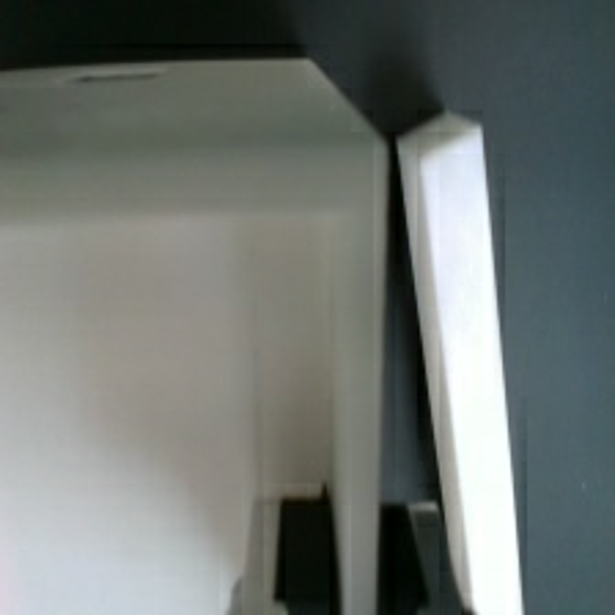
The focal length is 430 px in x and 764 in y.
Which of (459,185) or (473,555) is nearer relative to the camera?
(459,185)

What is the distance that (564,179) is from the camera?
0.18 metres

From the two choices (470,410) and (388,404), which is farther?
(388,404)

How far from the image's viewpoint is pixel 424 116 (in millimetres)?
167

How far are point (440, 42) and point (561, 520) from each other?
142 millimetres

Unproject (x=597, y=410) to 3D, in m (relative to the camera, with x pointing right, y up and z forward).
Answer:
(0.130, -0.028, 0.198)

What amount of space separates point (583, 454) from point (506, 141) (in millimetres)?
95

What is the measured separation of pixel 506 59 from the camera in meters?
0.17

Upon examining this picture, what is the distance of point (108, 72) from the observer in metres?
0.15

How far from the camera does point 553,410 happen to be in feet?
0.65

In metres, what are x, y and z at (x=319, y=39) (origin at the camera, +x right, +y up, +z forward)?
(0.003, 0.054, 0.159)

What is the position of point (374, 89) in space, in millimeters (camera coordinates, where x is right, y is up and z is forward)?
(24, 45, 164)

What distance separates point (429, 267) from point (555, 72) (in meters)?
0.07

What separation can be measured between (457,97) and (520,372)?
0.07 m

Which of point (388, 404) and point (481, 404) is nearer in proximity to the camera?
point (481, 404)

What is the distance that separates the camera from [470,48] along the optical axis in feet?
0.54

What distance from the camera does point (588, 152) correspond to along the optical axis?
17.5cm

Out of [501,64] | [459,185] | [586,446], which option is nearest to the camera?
[459,185]

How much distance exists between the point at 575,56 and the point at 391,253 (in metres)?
0.09

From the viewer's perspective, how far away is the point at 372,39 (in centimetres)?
16.1

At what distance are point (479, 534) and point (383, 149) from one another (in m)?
0.09

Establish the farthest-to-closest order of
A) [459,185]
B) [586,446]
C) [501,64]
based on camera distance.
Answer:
[586,446]
[501,64]
[459,185]

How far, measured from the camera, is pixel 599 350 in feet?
0.63
